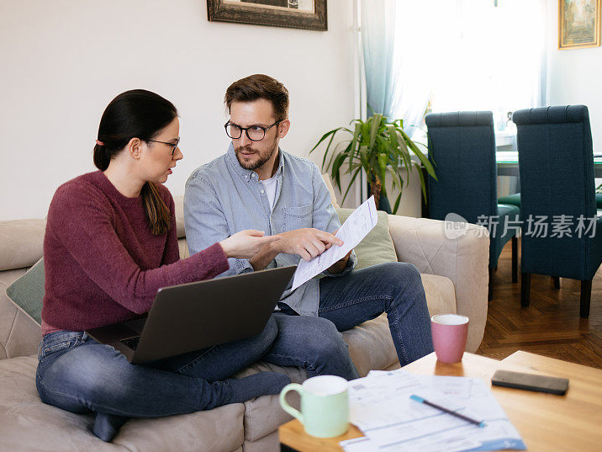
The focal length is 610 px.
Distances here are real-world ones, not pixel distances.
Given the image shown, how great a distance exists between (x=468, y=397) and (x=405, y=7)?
3260mm

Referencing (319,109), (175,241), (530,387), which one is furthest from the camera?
(319,109)

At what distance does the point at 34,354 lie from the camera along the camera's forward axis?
179 cm

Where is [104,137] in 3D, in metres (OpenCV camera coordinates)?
(-0.47, -0.21, 1.46)

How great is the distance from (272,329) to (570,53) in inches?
198

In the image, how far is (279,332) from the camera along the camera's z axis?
160 centimetres

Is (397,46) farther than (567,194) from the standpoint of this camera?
Yes

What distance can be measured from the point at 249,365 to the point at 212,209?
0.46 metres

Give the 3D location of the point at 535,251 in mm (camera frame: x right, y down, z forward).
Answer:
(1160, 125, 3015)

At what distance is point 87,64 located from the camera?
2.25 m

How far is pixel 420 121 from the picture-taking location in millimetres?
3987

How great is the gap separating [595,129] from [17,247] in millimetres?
5194

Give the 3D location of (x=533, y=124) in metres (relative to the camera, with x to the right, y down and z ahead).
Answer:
(1.10, -0.48, 2.89)

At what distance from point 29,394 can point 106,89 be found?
1.27 meters

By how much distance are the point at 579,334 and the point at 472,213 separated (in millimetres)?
816

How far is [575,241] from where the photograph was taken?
9.40ft

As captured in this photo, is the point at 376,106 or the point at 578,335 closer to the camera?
the point at 578,335

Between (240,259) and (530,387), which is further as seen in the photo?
(240,259)

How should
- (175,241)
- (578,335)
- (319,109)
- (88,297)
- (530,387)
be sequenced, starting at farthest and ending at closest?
1. (319,109)
2. (578,335)
3. (175,241)
4. (88,297)
5. (530,387)

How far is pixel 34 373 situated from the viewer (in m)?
1.58

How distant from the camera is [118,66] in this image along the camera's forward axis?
2340 mm

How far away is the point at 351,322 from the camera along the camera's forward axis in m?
1.84

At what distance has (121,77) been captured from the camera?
235cm
